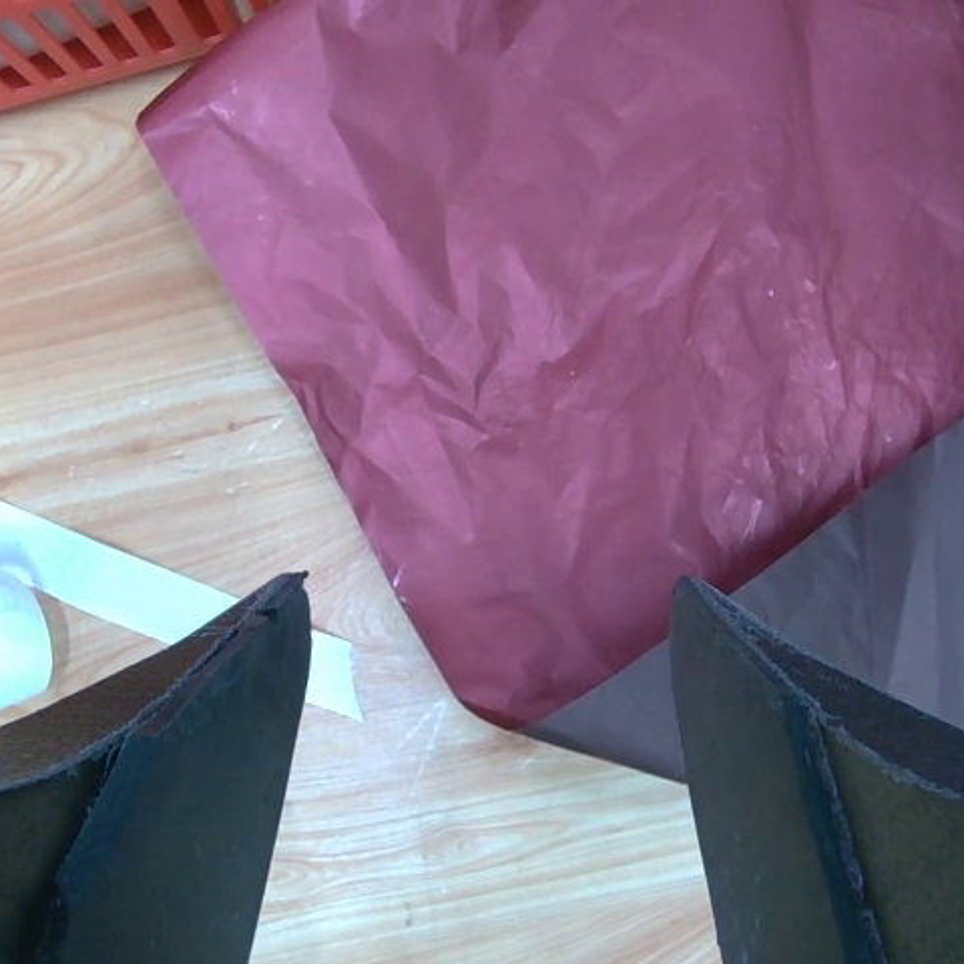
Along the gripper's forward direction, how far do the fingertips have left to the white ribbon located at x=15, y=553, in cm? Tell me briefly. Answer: Roughly 10.8 centimeters ahead of the tips.
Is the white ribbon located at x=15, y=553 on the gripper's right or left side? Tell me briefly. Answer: Left, I think.
